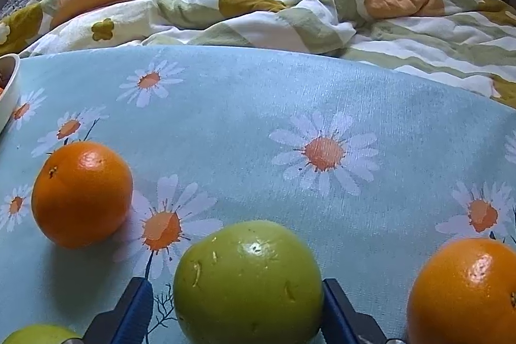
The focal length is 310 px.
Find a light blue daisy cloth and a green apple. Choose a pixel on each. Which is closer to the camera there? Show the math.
Light blue daisy cloth: pixel (382, 167), depth ≈ 15.5 cm
Green apple: pixel (246, 288), depth ≈ 9.0 cm
Comparison: 9.0 < 15.5
Closer to the camera: green apple
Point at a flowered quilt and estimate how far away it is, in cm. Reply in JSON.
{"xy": [127, 3], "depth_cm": 62.1}
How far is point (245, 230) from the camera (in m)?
0.104
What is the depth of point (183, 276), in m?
0.101
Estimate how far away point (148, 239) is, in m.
0.160
